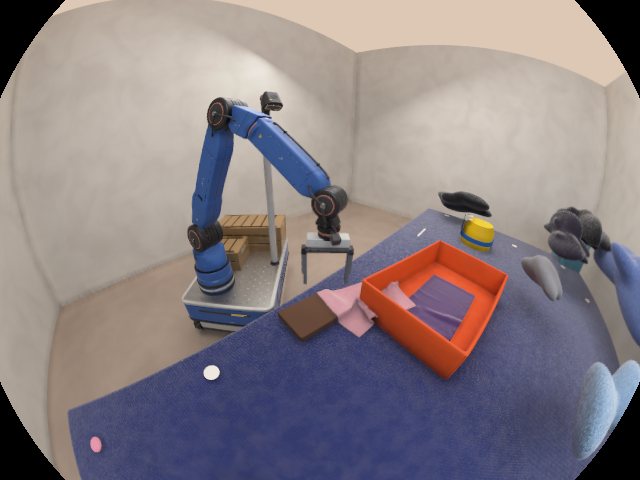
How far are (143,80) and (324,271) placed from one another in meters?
2.326

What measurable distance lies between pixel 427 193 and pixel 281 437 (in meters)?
3.069

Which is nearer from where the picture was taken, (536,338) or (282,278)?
(536,338)

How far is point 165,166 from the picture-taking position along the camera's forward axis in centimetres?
143.3

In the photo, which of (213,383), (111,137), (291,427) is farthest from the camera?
(111,137)

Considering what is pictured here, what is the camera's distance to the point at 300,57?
1.922 metres

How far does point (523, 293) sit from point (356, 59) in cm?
378.9

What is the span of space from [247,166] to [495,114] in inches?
120.80

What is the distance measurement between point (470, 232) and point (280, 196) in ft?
6.873

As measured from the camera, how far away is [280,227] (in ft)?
4.489

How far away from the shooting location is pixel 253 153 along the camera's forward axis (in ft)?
6.771

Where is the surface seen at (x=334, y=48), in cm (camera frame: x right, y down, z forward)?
(21.2, -280.4, 218.4)

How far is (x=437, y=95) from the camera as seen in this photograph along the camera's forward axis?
2.052m

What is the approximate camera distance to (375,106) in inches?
107.56

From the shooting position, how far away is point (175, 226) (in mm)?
1687

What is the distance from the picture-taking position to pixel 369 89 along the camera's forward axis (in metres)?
2.671

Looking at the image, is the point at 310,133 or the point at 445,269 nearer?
the point at 445,269

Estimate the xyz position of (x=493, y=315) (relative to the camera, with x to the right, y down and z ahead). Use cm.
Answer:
(77.6, 33.8, 67.6)

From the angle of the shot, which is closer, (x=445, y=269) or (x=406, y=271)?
(x=406, y=271)

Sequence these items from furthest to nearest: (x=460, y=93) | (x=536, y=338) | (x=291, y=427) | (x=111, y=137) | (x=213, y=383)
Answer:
(x=460, y=93), (x=111, y=137), (x=536, y=338), (x=213, y=383), (x=291, y=427)

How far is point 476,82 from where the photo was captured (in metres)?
1.604

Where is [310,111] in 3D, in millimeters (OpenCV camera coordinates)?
(-123, -1666, 2387)

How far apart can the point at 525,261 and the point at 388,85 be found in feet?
9.853
